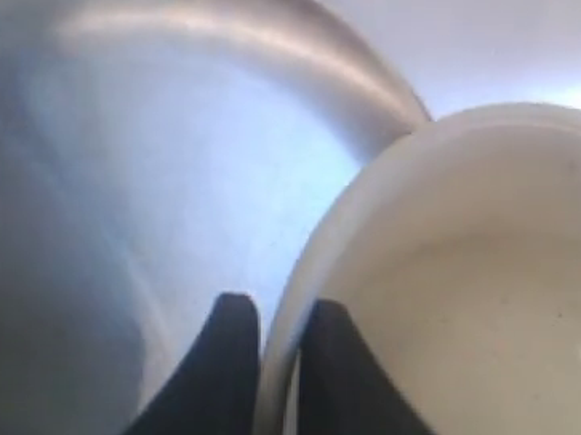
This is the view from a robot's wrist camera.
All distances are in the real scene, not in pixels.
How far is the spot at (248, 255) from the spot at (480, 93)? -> Looks like 17.4 centimeters.
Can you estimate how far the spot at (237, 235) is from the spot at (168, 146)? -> ~3.2 centimeters
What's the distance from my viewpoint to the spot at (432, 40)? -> Roughly 32.5 centimeters.
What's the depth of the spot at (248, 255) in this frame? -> 21.9 centimeters or so.
